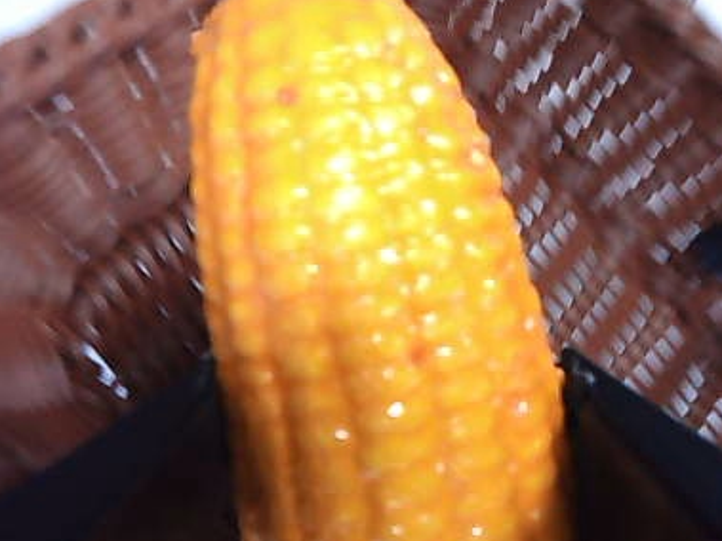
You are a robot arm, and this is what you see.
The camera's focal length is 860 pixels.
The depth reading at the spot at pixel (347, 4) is 4.6 inches.
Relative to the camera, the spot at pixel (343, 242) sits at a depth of 4.3 inches.
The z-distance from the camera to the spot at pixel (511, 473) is 4.5 inches.
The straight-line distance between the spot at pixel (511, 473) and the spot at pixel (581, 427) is 0.5 inches.
